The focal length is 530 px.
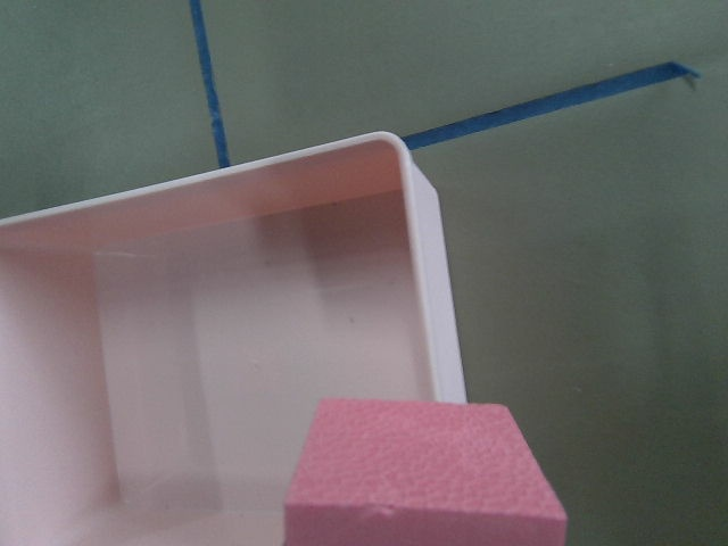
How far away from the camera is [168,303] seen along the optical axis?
0.41 metres

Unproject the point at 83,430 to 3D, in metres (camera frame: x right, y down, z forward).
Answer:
(-0.214, 0.121, 0.399)

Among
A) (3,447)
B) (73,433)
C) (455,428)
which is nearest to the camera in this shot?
(455,428)

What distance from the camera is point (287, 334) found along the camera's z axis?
37.4cm

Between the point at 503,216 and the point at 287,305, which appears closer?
the point at 503,216

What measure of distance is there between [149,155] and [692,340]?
0.40 m

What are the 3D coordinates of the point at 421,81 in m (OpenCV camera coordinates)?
(0.037, -0.124, 0.344)

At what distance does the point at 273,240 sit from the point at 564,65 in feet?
0.72

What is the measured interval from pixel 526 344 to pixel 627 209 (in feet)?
0.32

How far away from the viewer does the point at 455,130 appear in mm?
336

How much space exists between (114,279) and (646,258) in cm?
38.6

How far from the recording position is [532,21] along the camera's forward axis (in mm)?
320

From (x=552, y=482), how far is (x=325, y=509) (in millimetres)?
269

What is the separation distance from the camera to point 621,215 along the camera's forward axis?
304mm

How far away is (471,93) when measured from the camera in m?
0.33

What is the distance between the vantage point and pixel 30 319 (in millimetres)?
367

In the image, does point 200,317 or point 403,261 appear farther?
point 200,317

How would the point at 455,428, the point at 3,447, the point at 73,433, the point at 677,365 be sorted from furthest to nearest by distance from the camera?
1. the point at 73,433
2. the point at 3,447
3. the point at 677,365
4. the point at 455,428

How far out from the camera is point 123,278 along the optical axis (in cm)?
42.5

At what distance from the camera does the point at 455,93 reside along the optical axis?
33.6 cm

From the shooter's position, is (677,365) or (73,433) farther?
(73,433)

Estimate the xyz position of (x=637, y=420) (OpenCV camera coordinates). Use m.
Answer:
(0.156, 0.085, 0.301)

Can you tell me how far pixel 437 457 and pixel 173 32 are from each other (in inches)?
16.26
